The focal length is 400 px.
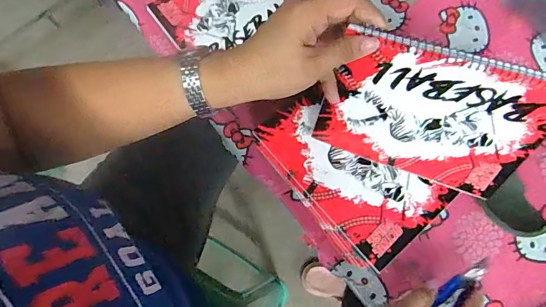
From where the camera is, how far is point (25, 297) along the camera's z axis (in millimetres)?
210

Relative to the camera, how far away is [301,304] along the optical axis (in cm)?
111.3

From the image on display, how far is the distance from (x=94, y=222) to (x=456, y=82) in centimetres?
29.9

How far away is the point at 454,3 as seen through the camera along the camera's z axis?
1.936ft

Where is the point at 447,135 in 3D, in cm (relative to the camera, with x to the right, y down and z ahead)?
(16.6, -1.7, 37.2)

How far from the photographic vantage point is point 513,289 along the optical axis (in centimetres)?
48.7

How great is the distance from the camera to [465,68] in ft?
1.03

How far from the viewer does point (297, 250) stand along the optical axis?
1166mm

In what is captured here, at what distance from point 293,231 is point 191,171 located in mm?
669

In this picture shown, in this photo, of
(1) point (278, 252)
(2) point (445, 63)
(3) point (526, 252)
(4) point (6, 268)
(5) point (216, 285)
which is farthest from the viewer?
(1) point (278, 252)

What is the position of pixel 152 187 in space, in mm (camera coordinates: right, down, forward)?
(-169, 47, 561)

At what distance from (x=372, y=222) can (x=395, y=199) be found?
36mm

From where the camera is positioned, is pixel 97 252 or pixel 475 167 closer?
pixel 97 252

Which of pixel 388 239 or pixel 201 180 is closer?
pixel 388 239

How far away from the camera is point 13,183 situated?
0.26 meters

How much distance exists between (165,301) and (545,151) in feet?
1.71

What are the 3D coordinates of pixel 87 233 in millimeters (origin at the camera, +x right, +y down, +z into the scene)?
(-120, 52, 261)

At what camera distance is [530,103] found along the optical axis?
32.3cm

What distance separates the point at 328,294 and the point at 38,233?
0.97 m

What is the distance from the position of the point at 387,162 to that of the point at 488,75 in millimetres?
138

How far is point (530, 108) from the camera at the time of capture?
327 millimetres

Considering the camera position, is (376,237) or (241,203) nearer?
(376,237)

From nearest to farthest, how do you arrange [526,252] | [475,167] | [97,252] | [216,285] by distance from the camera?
[97,252] < [475,167] < [526,252] < [216,285]
